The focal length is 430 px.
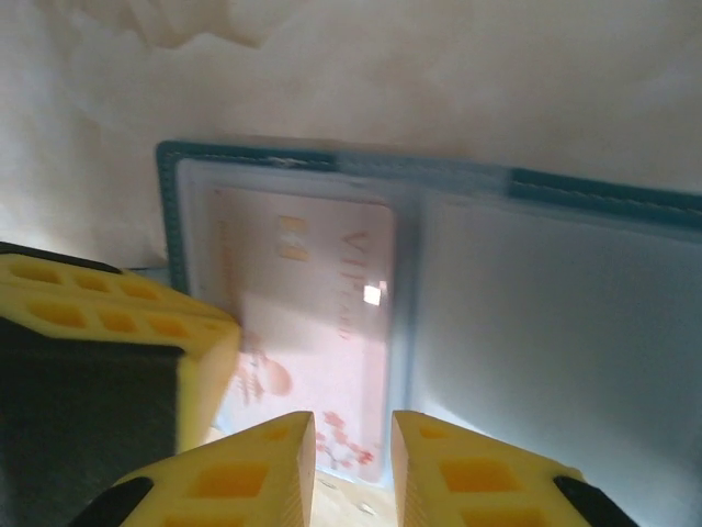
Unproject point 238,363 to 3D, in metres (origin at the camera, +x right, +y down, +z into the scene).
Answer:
(-0.035, 0.030, 0.135)

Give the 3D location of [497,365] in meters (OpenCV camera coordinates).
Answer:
(0.038, 0.025, 0.113)

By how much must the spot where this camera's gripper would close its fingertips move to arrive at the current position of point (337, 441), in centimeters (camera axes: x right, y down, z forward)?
(-0.5, 1.7, 3.6)

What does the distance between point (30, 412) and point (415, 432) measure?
0.07 m

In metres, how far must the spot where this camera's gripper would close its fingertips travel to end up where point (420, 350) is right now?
0.03

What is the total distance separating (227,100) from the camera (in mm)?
116

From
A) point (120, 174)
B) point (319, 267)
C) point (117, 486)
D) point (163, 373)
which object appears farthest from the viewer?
point (120, 174)

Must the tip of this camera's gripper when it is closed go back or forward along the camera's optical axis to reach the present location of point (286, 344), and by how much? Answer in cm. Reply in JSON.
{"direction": "forward", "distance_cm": 3.0}

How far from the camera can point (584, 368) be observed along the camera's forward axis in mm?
104

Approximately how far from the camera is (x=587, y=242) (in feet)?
0.31

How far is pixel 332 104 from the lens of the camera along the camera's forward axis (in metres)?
0.10

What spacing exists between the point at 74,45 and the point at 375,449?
150 mm

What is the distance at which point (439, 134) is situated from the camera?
99 mm

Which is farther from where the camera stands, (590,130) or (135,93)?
(135,93)

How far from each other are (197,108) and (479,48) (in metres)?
0.08

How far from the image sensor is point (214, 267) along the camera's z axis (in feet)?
0.41

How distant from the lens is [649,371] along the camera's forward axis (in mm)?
99

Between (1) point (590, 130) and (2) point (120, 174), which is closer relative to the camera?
(1) point (590, 130)

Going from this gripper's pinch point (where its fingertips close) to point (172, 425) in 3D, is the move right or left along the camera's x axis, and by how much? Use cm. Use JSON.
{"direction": "left", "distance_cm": 3.9}

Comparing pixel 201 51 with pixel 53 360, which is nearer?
pixel 53 360

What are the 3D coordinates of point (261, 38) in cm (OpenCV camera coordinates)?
(-2.2, -5.7, 10.6)

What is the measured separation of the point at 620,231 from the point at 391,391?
0.219 ft

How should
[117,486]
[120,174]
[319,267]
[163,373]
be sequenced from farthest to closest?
1. [120,174]
2. [319,267]
3. [163,373]
4. [117,486]

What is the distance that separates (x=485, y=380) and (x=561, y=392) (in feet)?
0.06

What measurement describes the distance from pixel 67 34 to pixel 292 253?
0.318 ft

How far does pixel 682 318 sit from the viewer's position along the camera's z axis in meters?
0.09

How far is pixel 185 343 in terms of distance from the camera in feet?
0.32
